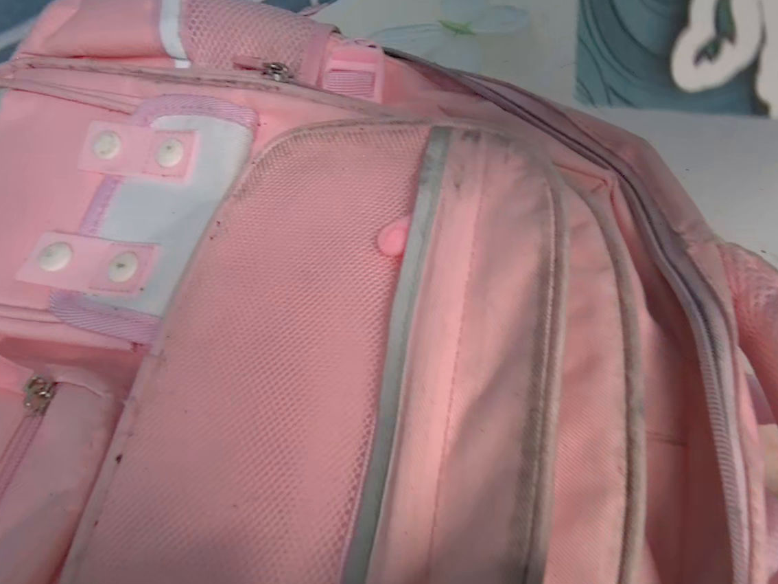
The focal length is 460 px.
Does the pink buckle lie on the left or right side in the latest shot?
Left
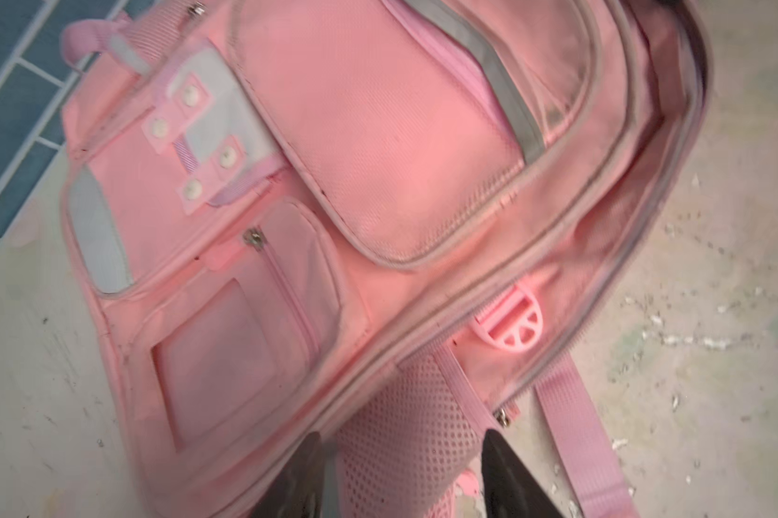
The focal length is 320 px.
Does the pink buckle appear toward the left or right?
Right
